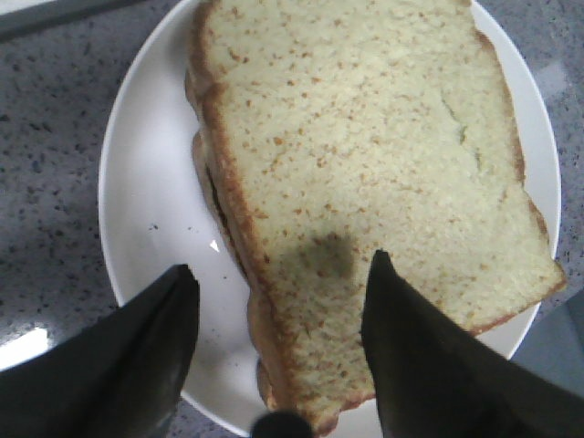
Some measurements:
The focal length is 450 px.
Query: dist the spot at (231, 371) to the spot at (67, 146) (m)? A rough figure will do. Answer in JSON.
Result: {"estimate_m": 0.10}
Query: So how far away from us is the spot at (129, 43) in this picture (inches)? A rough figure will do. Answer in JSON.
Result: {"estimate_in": 6}
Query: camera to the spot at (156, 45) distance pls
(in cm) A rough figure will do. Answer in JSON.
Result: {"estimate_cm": 14}
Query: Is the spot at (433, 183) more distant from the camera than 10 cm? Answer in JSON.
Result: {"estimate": true}
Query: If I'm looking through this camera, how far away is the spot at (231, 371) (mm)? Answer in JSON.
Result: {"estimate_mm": 159}
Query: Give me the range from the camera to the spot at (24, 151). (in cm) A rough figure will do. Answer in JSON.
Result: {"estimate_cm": 15}
